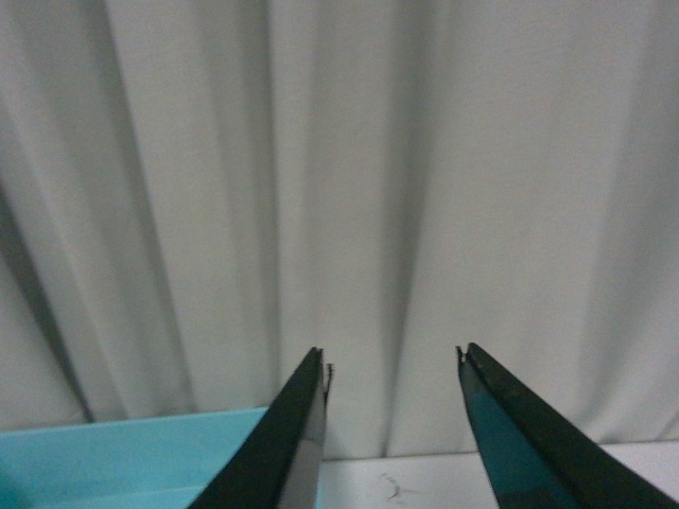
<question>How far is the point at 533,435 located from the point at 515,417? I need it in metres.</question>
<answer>Roughly 0.005 m.</answer>
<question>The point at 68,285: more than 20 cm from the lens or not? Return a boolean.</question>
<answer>True</answer>
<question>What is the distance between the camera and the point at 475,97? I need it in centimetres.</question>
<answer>About 27.3 cm from the camera.</answer>
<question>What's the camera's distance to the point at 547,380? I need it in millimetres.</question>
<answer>Approximately 425 mm.</answer>
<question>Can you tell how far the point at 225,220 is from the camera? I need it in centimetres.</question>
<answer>It's about 30.9 cm away.</answer>
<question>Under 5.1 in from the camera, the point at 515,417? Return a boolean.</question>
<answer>True</answer>
